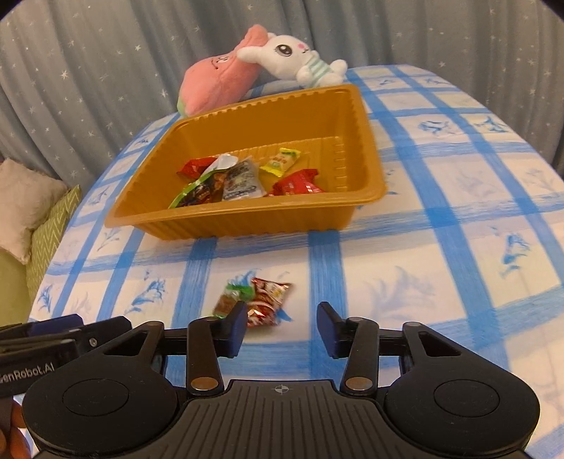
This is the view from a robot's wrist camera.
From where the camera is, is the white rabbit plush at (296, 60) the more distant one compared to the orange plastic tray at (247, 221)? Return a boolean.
true
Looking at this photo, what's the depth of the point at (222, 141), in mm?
about 352 millimeters
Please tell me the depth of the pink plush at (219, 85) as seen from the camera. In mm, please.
about 413 millimeters
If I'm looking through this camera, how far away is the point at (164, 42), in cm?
about 52.0 centimeters
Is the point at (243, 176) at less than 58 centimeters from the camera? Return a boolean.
true
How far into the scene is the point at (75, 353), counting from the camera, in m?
about 0.102 meters
